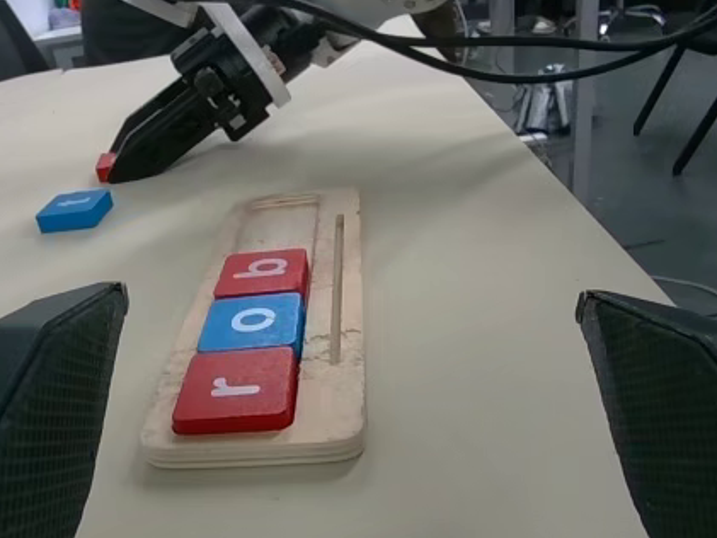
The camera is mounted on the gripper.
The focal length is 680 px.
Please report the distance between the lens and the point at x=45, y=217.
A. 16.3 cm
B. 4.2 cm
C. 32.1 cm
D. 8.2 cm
C
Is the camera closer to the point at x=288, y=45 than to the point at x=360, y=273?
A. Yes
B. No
B
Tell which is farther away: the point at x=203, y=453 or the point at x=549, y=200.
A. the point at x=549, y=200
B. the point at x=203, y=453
A
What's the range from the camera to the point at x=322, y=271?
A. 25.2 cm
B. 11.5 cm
A
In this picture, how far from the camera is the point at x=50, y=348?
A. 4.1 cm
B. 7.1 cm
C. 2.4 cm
B
